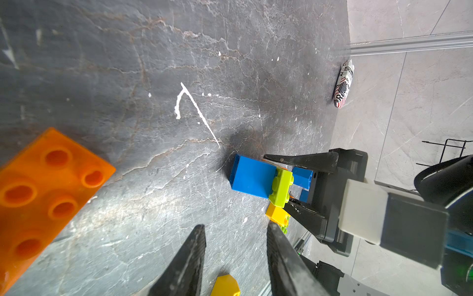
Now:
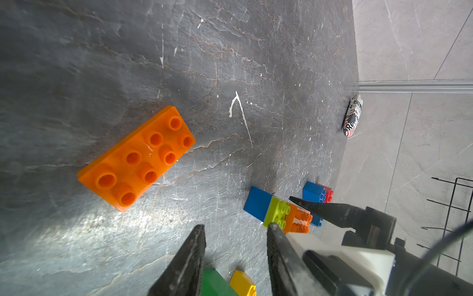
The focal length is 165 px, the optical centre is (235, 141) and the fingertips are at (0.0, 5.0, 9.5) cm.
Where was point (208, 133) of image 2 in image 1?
[143, 148]
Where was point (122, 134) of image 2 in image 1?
out of view
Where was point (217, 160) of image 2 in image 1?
[168, 177]
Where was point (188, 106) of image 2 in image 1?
[96, 119]
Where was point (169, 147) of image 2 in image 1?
[59, 193]
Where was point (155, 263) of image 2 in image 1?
out of view
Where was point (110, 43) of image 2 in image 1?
out of view
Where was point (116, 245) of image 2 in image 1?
out of view
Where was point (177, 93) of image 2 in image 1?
[66, 104]
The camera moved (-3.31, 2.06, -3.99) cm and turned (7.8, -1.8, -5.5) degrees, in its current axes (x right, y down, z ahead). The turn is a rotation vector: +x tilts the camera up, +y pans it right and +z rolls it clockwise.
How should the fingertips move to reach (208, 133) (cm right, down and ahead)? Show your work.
Same point in image 1: (143, 148)
Lens distortion: small
Without the rotation = (143, 148) rotated by (-7.8, 1.8, 5.5) degrees = (147, 162)
Parallax in x = 147 - 208 = -61 px
Pixels from centre = 147 - 235 = -88 px
Depth = (focal length * move right - pixels from centre * move ahead) / parallax = (165 * (-3.31) - (-88) * (-3.99)) / (-61) = (-546.15 - 351.12) / (-61) = -897.27 / (-61) = 14.7 cm
Right of the camera = (x - centre x) * depth / focal length = (208 - 235) * 14.7 / 165 = -2.4 cm
Down from the camera = (y - centre y) * depth / focal length = (133 - 141) * 14.7 / 165 = -0.7 cm
From the fingertips = (right, down, depth) - fingertips = (-2.4, -0.7, 14.7) - (0.0, 5.0, 9.5) = (-2.4, -5.7, 5.2) cm
Between the fingers? no
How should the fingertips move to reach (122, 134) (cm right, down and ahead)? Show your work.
Same point in image 1: out of view, so can't triangulate
Estimated depth ≈ 10.1 cm
Right of the camera = (x - centre x) * depth / focal length = (122 - 235) * 10.1 / 165 = -6.9 cm
Down from the camera = (y - centre y) * depth / focal length = (134 - 141) * 10.1 / 165 = -0.4 cm
From the fingertips = (right, down, depth) - fingertips = (-6.9, -0.4, 10.1) - (0.0, 5.0, 9.5) = (-6.9, -5.4, 0.6) cm
Between the fingers? no
